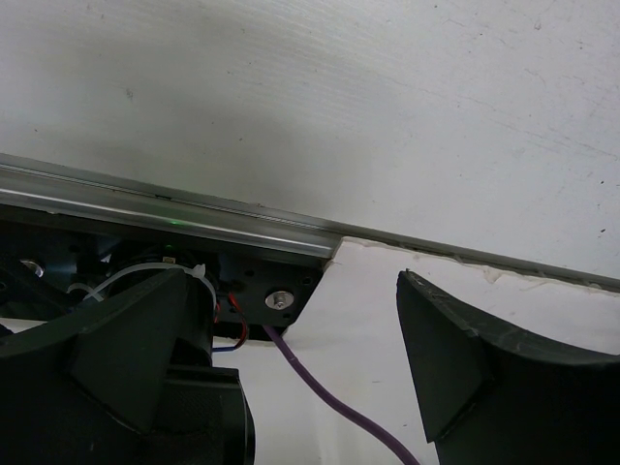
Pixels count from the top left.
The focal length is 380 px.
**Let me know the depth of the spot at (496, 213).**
0.255 m.

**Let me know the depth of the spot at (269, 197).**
0.217 m.

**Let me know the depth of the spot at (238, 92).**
0.174 m.

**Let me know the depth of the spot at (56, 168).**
0.188 m.

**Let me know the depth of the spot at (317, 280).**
0.266 m.

